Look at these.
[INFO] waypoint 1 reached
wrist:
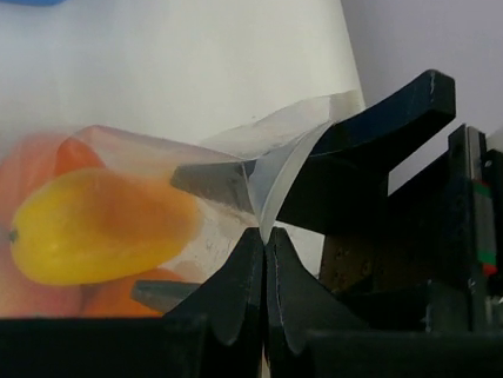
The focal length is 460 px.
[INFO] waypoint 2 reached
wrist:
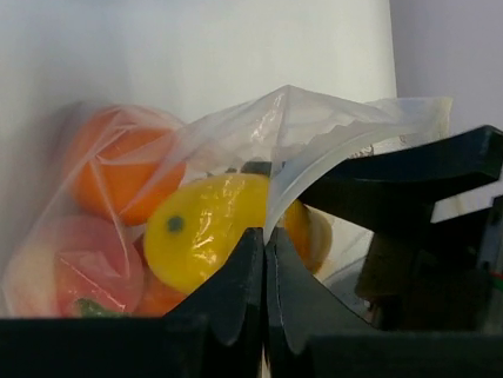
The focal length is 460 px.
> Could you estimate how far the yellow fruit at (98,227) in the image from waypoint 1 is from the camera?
Close to 257mm.
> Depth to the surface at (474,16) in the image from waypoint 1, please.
It's roughly 592mm from the lens.
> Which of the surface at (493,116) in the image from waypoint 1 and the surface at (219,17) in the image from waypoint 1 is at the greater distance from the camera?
The surface at (493,116) in the image from waypoint 1 lies farther out.
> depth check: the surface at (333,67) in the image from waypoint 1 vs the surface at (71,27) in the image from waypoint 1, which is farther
It's the surface at (333,67) in the image from waypoint 1.
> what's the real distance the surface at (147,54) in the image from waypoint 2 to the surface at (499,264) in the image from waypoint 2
~288mm
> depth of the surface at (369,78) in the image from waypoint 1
Roughly 713mm from the viewpoint.
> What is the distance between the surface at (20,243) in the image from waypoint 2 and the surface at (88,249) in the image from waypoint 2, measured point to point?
My estimate is 53mm.
